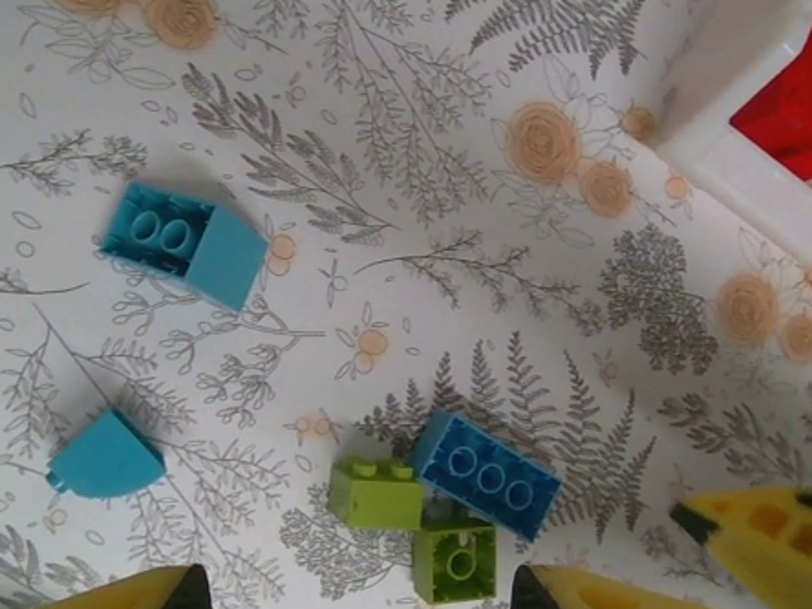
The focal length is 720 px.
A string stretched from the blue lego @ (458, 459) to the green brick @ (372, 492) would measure 48 millimeters.
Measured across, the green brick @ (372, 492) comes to 27 millimeters.
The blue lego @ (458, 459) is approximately 31 millimeters in width.
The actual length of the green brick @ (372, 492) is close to 39 millimeters.
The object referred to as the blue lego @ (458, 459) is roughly 67 millimeters long.
